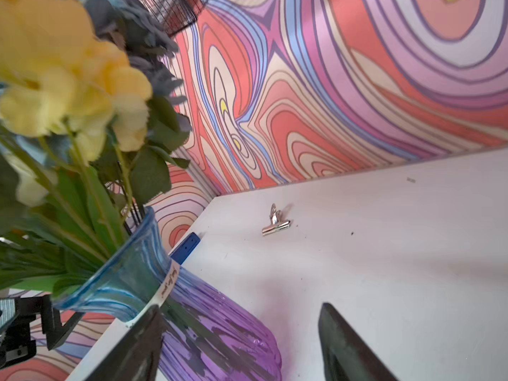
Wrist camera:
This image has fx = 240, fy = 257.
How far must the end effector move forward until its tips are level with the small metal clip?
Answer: 32.3 cm.
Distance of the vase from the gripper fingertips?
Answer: 14.8 cm.
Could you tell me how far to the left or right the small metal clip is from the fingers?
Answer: 6.6 cm to the right.
